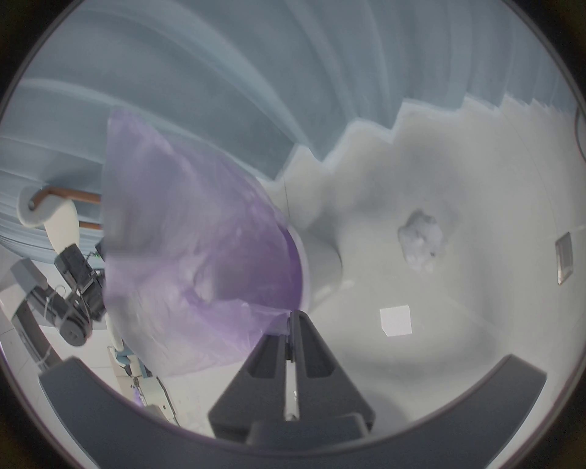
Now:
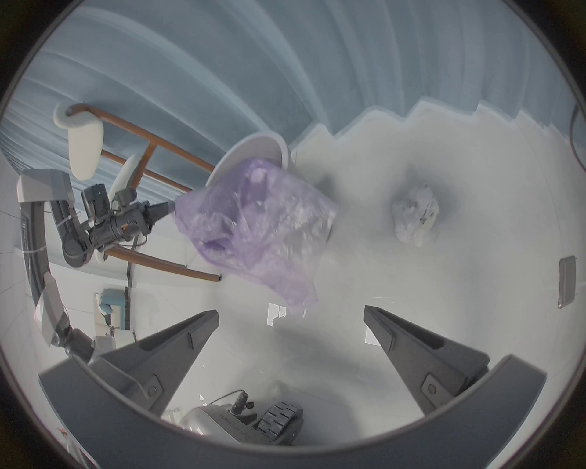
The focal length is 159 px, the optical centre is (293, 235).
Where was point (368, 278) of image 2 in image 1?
[387, 305]
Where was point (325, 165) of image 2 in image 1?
[319, 195]
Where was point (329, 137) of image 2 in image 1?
[316, 162]
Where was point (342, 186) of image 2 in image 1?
[343, 218]
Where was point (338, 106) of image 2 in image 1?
[322, 131]
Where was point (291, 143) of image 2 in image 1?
[277, 174]
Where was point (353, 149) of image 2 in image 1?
[346, 173]
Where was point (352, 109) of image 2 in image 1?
[337, 129]
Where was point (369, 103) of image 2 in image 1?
[350, 116]
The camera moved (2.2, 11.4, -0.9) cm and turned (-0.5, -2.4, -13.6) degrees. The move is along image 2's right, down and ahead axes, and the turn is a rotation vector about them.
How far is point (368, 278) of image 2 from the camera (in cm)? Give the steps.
Same point in image 1: (387, 305)
Lens distortion: too large to triangulate
Depth by eye ≈ 31.5 cm
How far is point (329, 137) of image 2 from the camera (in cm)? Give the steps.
Same point in image 1: (316, 162)
Lens distortion: too large to triangulate
Depth by eye ≈ 45.9 cm
